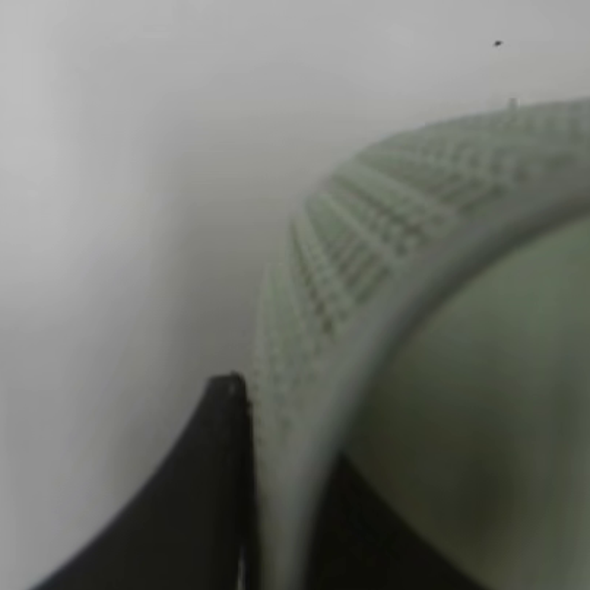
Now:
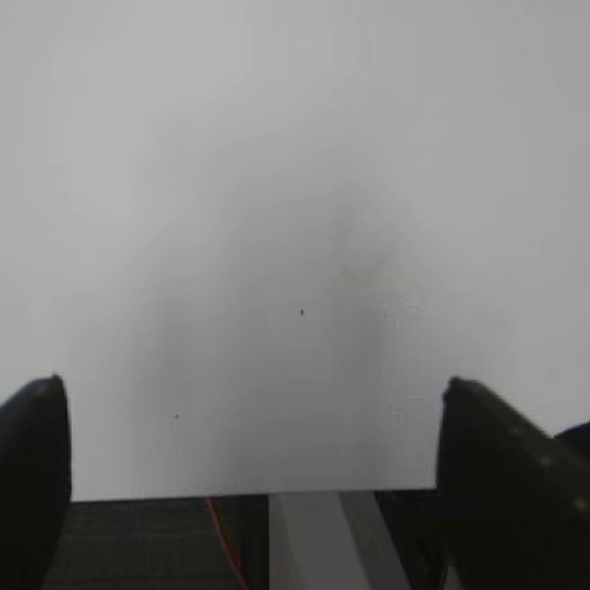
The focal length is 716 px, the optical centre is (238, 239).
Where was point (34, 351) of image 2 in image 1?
out of view
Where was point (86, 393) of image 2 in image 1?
out of view
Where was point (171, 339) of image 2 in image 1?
out of view
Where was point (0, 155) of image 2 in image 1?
out of view
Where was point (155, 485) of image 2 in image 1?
out of view
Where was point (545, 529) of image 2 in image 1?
on the gripper
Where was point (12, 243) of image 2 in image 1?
out of view
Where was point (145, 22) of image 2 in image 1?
out of view
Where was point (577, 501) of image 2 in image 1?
on the gripper
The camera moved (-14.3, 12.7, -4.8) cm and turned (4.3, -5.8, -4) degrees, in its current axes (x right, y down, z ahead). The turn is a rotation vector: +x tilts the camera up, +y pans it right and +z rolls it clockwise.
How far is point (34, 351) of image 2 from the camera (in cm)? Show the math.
In image 1: out of view, so can't triangulate
Estimated depth ≈ 25.7 cm
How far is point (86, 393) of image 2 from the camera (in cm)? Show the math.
In image 1: out of view, so can't triangulate
Estimated depth ≈ 25.9 cm
